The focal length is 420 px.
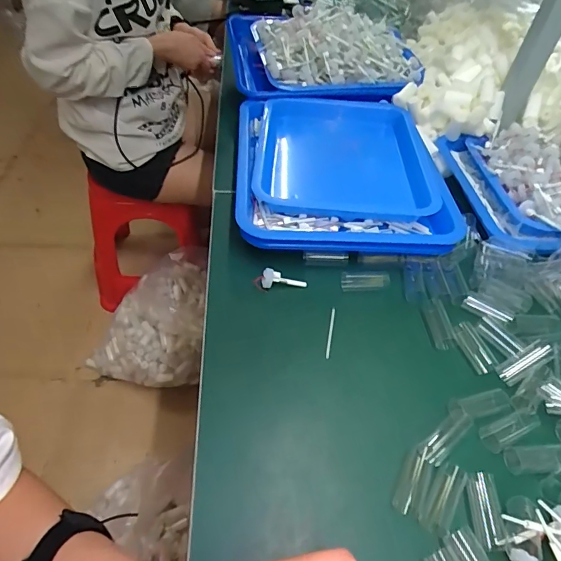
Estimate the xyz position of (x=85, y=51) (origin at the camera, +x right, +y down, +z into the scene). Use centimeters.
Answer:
(-33.5, -39.2, 72.8)

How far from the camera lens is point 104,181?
995 mm

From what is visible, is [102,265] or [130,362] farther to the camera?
[102,265]

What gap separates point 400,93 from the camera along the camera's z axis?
0.67 meters

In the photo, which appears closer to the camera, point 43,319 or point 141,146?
point 141,146

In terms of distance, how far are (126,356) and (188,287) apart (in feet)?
0.77

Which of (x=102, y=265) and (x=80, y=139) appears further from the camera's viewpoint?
(x=102, y=265)

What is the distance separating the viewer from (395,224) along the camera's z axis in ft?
1.67

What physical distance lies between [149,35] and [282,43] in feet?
0.96

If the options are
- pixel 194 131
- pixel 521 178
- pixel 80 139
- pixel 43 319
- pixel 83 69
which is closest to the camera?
pixel 521 178

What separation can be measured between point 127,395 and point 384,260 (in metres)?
0.89

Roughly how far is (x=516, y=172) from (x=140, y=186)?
2.491 feet

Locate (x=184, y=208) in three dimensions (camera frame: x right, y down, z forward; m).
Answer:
(-0.239, -0.179, 1.056)

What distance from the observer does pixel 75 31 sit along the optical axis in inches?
27.74

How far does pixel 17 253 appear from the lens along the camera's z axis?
1.53 m

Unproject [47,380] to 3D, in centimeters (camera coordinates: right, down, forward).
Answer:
(-63.3, 27.3, 115.3)

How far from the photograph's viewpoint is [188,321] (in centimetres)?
102.6

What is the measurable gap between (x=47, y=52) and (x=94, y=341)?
0.77 meters

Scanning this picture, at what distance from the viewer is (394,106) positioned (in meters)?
0.68

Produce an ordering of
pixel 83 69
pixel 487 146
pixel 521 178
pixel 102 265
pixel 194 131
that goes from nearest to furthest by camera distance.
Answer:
1. pixel 521 178
2. pixel 487 146
3. pixel 83 69
4. pixel 194 131
5. pixel 102 265

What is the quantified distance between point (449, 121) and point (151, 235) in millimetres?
1182

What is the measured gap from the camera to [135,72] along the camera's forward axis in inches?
31.39

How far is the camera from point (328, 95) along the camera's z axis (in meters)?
0.68
